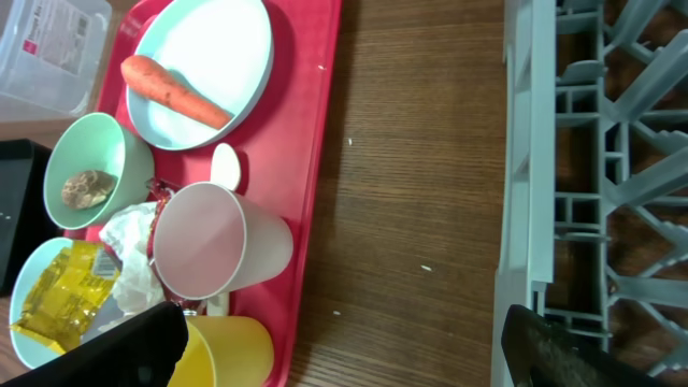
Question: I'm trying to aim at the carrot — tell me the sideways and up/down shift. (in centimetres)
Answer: left 16.8 cm, up 2.0 cm

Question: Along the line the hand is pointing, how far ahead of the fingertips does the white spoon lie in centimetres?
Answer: 23.3 cm

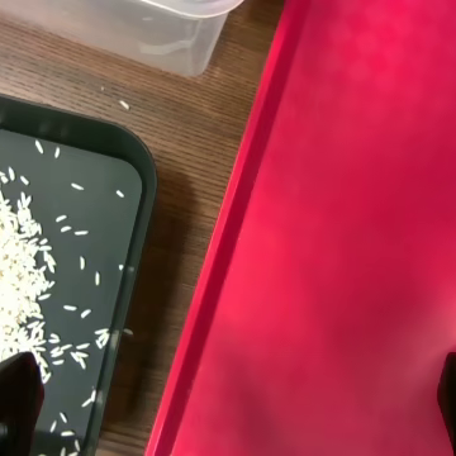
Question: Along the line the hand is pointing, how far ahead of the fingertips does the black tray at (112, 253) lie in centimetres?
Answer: 11.7 cm

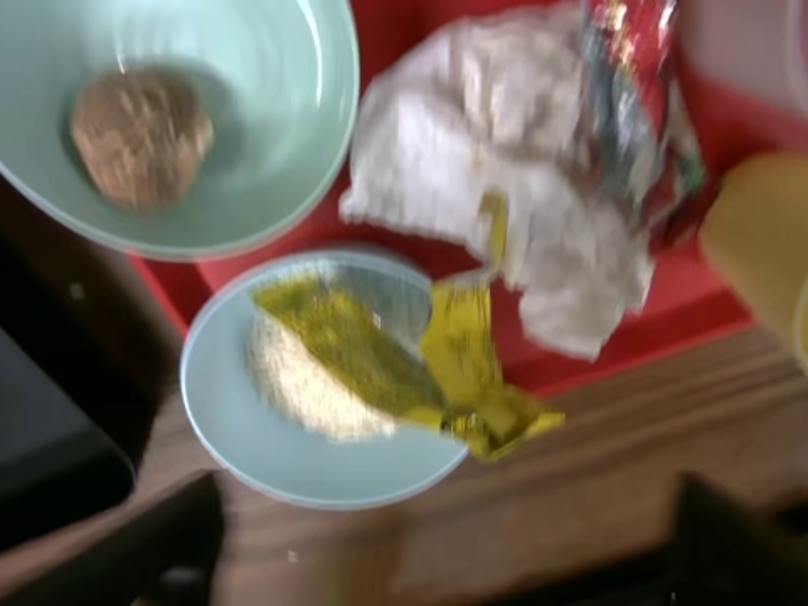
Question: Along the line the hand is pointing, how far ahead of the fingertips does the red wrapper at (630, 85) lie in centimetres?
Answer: 9.8 cm

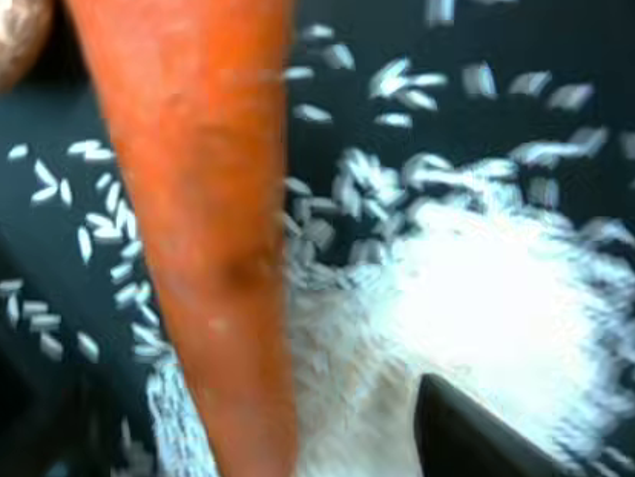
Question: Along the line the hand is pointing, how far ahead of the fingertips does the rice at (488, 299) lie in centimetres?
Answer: 3.0 cm

